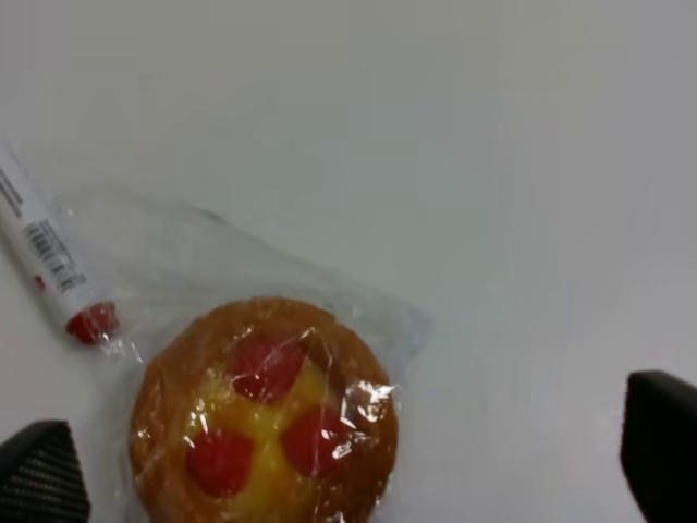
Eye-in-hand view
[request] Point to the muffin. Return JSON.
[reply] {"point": [264, 418]}
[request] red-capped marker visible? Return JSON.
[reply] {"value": true}
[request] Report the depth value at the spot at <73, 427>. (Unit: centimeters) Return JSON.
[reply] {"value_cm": 19.2}
